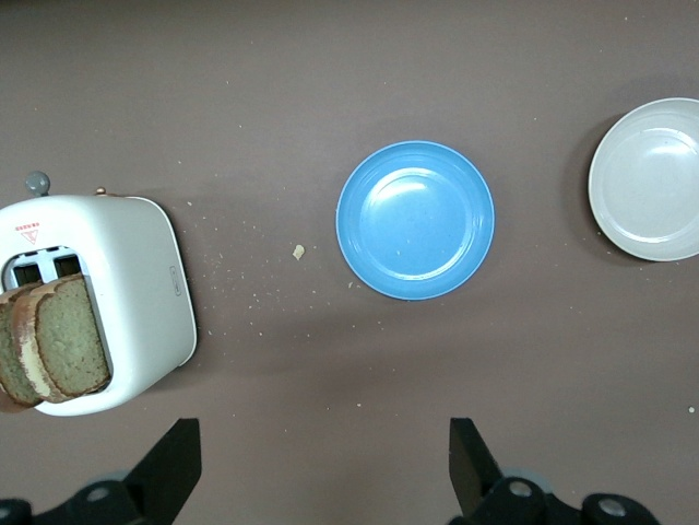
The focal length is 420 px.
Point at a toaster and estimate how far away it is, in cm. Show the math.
Position in the image: (115, 240)
Endpoints: (70, 194), (125, 402)
Span in the image = √((125 − 70)² + (402 − 194)²) = 215 px
Actual span ≈ 21.4 cm
Depth = focal length × actual span ÷ span in the image = 420 × 21.4 ÷ 215 = 41.8 cm
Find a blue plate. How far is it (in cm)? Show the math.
Position in the image: (416, 212)
Endpoints: (336, 220), (494, 220)
Span in the image = 494 − 336 = 158 px
Actual span ≈ 19.8 cm
Depth = focal length × actual span ÷ span in the image = 420 × 19.8 ÷ 158 = 52.6 cm
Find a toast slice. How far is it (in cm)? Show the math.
Position in the image: (55, 327)
Endpoints: (42, 286), (73, 398)
Span in the image = √((73 − 42)² + (398 − 286)²) = 116 px
Actual span ≈ 10.5 cm
Depth = focal length × actual span ÷ span in the image = 420 × 10.5 ÷ 116 = 38.0 cm
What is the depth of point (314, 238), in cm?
56.1
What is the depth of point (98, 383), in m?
0.414
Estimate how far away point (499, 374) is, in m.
0.574
